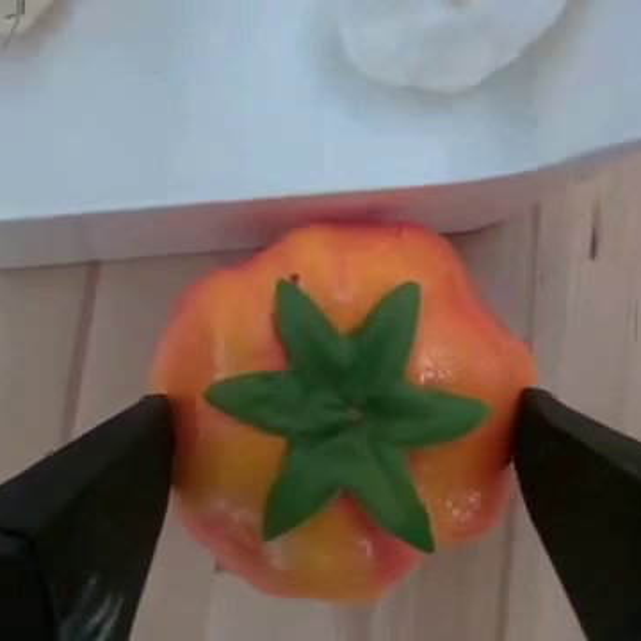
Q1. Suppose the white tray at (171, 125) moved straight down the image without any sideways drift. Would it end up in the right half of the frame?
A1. no

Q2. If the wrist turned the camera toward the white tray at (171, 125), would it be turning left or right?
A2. left

